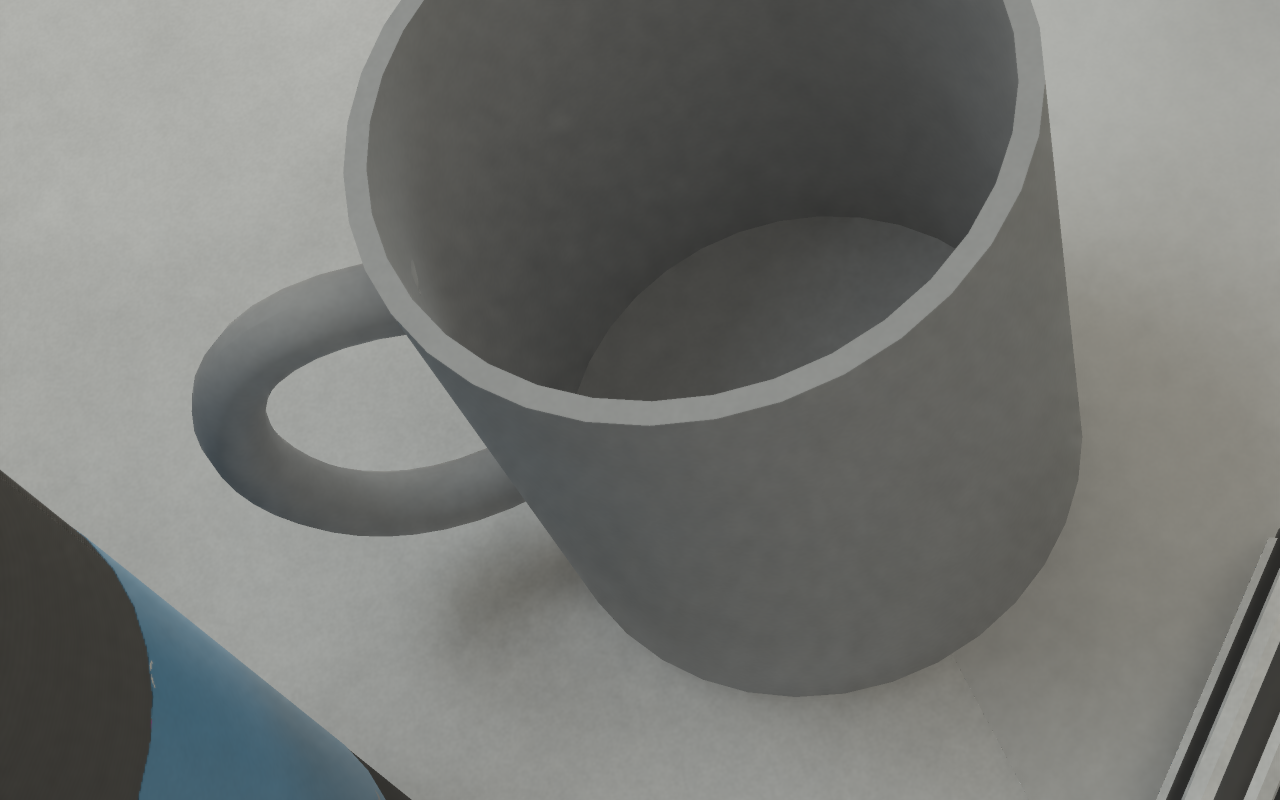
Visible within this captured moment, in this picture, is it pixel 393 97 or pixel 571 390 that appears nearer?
pixel 393 97

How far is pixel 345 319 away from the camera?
10.04 inches

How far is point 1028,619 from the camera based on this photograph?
0.303 m

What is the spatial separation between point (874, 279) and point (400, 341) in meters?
0.083

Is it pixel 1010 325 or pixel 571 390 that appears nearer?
pixel 1010 325

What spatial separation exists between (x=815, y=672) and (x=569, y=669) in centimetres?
4.3

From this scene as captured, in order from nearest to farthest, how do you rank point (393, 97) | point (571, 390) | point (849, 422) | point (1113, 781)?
point (849, 422), point (393, 97), point (1113, 781), point (571, 390)

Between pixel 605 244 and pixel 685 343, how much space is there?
2.3cm

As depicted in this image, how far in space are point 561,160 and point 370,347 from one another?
0.223 feet

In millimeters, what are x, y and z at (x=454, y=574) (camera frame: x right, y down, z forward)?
(-30, 28, 329)

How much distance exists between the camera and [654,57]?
29.5 centimetres

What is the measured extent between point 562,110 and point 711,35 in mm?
24

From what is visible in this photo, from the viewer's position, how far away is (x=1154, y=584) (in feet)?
0.985

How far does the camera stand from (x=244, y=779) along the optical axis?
8.64 inches

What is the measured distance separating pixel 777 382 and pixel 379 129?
6.6 cm

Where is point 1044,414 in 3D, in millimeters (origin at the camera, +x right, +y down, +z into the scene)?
(54, 2, 271)

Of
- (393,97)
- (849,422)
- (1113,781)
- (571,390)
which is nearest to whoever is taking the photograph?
(849,422)

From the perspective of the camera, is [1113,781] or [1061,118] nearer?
[1113,781]

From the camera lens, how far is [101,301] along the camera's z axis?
0.371m

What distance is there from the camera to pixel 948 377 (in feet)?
0.770

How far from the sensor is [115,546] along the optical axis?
347mm

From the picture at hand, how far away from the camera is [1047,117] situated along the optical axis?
0.235 metres

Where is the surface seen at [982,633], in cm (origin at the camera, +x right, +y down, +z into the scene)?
(5.1, 3.5, 30.3)
